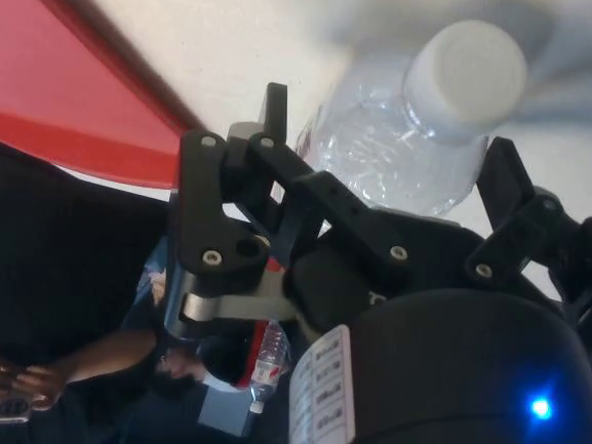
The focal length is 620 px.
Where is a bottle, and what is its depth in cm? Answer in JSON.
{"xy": [274, 351], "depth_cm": 161.1}
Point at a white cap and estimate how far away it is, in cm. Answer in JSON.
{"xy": [466, 82], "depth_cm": 19.3}
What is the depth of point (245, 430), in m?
5.69
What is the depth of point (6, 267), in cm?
121.4
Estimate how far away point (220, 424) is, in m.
5.73
